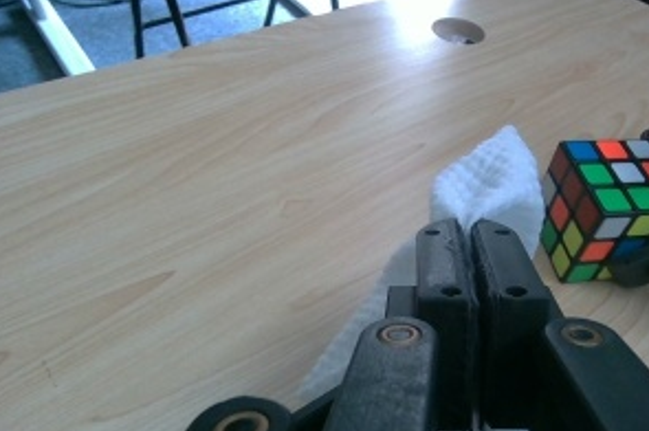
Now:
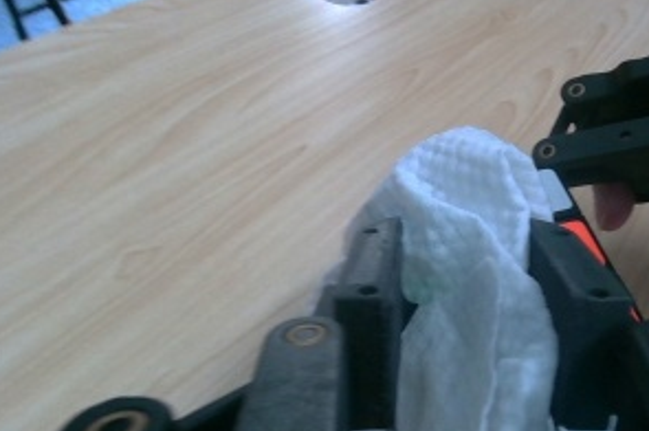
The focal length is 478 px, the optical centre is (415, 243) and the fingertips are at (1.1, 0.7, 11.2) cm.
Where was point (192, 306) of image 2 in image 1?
[337, 244]
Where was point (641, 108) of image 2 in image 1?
out of view
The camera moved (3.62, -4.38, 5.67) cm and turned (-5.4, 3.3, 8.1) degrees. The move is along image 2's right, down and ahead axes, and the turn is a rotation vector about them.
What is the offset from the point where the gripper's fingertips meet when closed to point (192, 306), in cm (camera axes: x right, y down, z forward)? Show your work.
Match in image 1: (337, 244)
Lens distortion: small
With the camera's turn undone = (337, 244) rotated by (5.4, -3.3, -8.1) degrees = (306, 212)
Parallax in x = 306 − 192 = 114 px
Pixels from centre = 306 − 415 = -109 px
Depth = (focal length × move right − pixels from centre × move ahead) ÷ parallax = (478 × 3.62 − (-109) × 5.67) ÷ 114 = (1730.36 − (-618.03)) ÷ 114 = 2348.39 ÷ 114 = 20.6 cm
Right of the camera = (x − centre x) × depth ÷ focal length = (192 − 415) × 20.6 ÷ 478 = -9.6 cm
Down from the camera = (y − centre y) × depth ÷ focal length = (306 − 243) × 20.6 ÷ 478 = 2.7 cm
From the fingertips = (right, down, depth) − fingertips = (-9.6, 2.7, 20.6) − (1.1, 0.7, 11.2) = (-10.7, 2.0, 9.4) cm
If I closed now, would that point be between the fingertips? no
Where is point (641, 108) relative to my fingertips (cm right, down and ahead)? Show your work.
Match in image 1: out of view, so can't triangulate
Depth ≈ 14.7 cm
Right of the camera = (x − centre x) × depth ÷ focal length = (641 − 415) × 14.7 ÷ 478 = 7.0 cm
Down from the camera = (y − centre y) × depth ÷ focal length = (108 − 243) × 14.7 ÷ 478 = -4.2 cm
From the fingertips = (right, down, depth) − fingertips = (7.0, -4.2, 14.7) − (1.1, 0.7, 11.2) = (5.9, -4.9, 3.5) cm
If I closed now, would that point be between the fingertips? no
